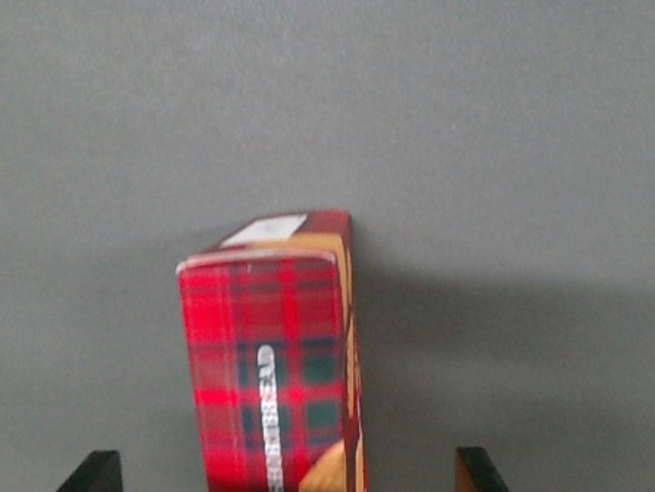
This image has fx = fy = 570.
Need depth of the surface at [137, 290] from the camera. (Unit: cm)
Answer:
25.1 cm
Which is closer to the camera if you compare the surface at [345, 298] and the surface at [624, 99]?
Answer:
the surface at [345, 298]
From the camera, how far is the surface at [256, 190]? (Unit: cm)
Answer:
24.1 cm
